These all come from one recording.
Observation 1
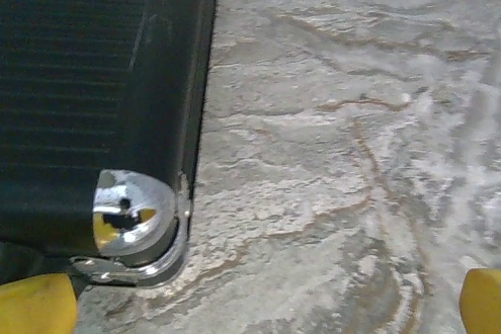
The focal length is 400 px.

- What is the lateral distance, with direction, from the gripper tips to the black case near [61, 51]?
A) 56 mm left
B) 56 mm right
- A)
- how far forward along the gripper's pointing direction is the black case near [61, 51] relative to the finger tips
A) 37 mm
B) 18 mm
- A)
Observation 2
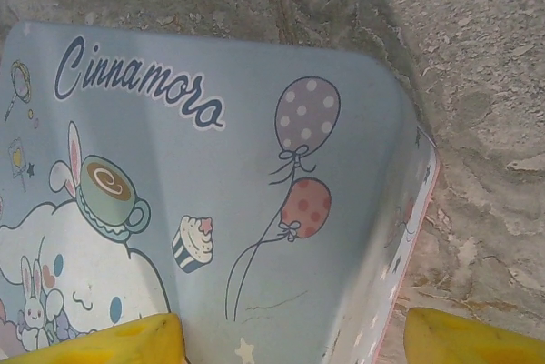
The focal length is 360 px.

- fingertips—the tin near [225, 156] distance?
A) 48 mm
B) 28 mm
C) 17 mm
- A)
